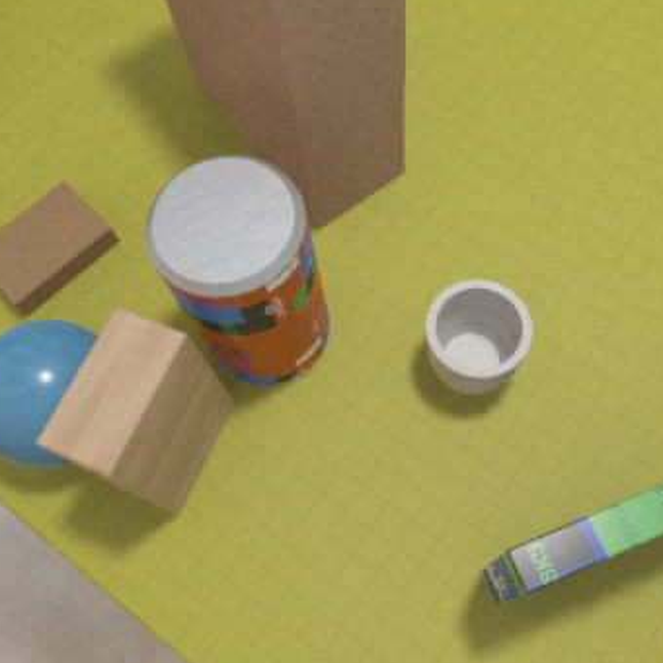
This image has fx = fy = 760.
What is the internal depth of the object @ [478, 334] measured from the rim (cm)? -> 4.5
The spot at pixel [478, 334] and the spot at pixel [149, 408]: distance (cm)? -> 18.3
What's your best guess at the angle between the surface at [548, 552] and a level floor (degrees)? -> 0
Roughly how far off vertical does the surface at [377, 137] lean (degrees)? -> 0
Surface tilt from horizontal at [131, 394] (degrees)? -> 0
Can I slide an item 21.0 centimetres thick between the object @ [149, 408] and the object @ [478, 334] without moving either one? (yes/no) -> No
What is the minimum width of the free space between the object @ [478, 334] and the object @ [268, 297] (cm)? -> 5.2
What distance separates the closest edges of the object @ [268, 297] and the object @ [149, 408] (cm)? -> 1.1
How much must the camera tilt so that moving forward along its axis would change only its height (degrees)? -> 22
